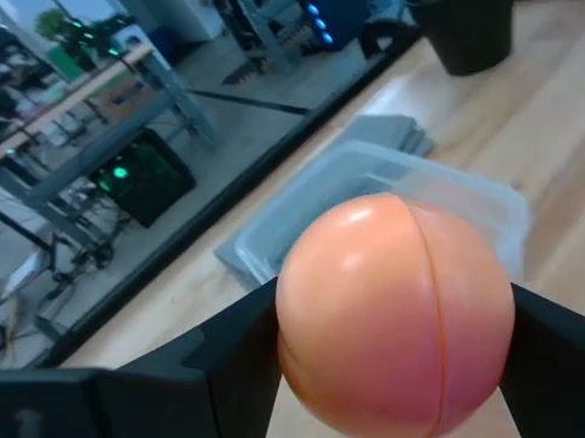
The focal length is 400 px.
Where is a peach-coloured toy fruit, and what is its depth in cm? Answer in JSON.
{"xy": [395, 299], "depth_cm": 7.3}
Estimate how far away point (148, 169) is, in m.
2.82
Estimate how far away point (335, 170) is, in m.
0.31
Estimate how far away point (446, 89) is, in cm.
46.2
